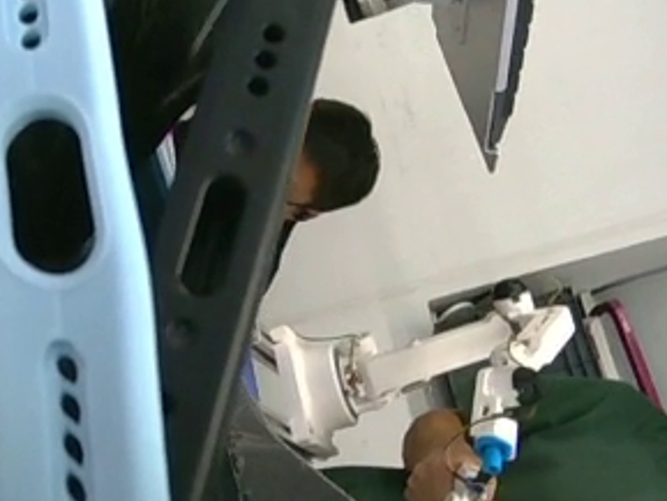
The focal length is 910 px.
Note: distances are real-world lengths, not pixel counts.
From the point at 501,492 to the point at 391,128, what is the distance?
168.5cm

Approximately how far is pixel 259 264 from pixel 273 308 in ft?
8.313

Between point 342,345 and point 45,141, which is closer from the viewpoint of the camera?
point 45,141

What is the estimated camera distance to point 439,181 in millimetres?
2616

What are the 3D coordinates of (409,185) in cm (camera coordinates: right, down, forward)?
(20.4, -18.0, 263.0)

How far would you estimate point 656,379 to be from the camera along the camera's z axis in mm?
2554

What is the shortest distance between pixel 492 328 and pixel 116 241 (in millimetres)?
1117

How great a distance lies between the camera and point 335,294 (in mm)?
2582

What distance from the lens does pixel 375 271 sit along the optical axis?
8.461 feet

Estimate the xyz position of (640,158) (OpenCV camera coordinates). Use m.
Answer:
(0.784, -0.239, 2.537)

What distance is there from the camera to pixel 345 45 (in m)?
2.796

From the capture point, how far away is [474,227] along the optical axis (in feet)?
8.402

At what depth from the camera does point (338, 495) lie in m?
0.090

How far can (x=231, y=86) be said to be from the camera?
83 mm

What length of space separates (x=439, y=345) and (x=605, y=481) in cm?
24.7

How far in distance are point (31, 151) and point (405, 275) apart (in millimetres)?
2504

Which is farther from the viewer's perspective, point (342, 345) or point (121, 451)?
point (342, 345)

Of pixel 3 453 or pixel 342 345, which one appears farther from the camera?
pixel 342 345

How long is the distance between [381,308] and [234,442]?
245.3 cm

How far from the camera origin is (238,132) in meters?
0.083

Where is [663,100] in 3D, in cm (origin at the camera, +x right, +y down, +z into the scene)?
(85.2, -39.3, 257.2)
